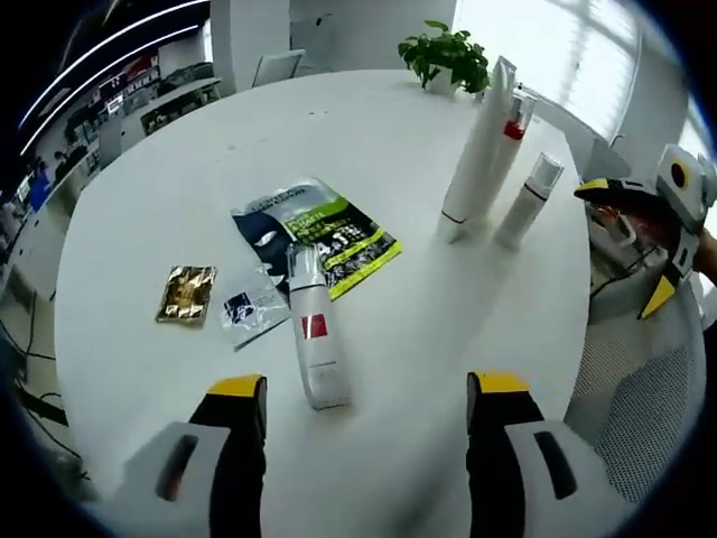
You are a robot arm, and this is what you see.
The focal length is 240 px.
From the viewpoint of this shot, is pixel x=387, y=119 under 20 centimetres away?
No

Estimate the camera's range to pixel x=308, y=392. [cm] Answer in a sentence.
The range from the camera to pixel x=308, y=392 is 12.6 centimetres.

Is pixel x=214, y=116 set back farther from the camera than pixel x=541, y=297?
Yes

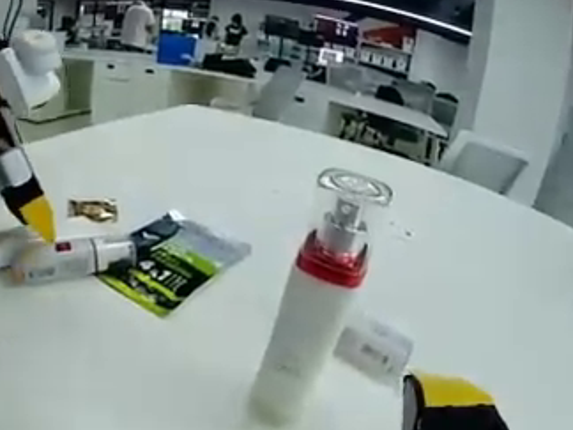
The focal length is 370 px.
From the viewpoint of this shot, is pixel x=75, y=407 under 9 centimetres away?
No

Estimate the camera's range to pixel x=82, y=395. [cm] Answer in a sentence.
The range from the camera to pixel x=82, y=395 is 20.4 centimetres.

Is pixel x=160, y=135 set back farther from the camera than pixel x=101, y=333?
Yes

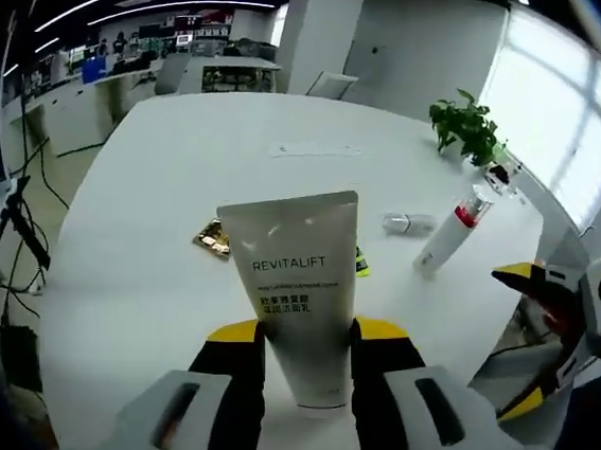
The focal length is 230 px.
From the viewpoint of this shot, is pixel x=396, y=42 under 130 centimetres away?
No

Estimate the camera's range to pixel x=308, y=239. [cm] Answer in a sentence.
The range from the camera to pixel x=308, y=239 is 8.6 centimetres.

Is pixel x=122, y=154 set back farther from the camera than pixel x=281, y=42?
No

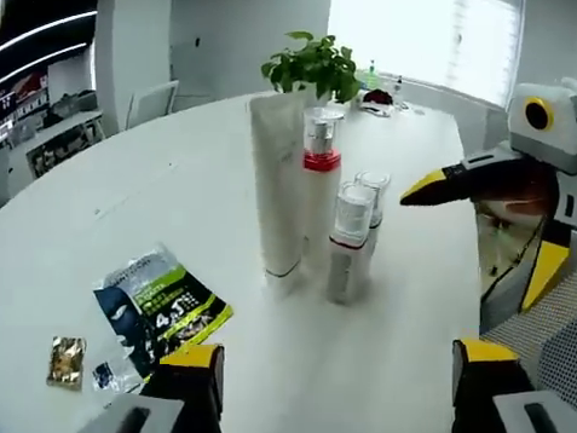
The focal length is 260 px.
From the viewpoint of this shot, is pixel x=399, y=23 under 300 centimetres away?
Yes

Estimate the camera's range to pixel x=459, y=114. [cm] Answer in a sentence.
The range from the camera to pixel x=459, y=114 is 175.6 centimetres.

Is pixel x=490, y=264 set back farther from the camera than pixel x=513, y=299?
Yes

